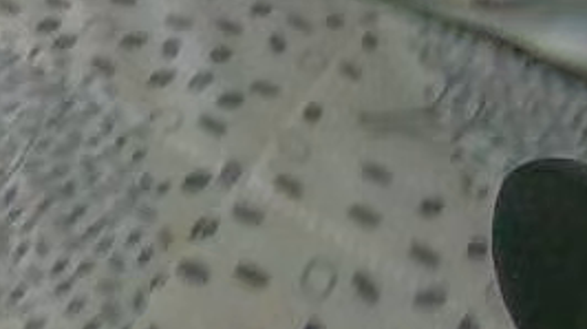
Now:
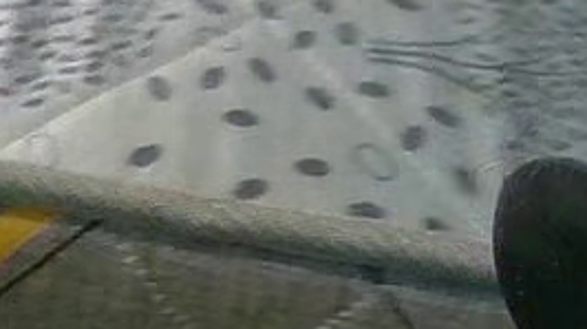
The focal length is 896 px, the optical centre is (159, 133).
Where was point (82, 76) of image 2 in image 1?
out of view
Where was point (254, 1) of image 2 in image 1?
out of view
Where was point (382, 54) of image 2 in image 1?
out of view
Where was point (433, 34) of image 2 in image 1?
out of view
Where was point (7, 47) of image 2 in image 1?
out of view
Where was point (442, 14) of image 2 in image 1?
out of view
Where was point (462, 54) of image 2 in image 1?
out of view
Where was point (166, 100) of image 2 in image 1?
out of view
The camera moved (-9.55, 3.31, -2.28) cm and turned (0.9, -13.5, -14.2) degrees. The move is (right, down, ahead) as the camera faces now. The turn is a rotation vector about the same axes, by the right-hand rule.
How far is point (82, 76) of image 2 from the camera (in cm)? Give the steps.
Same point in image 1: out of view, so can't triangulate
Depth by eye ≈ 22.6 cm
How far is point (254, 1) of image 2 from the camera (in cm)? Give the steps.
Same point in image 1: out of view, so can't triangulate
Depth by eye ≈ 24.9 cm
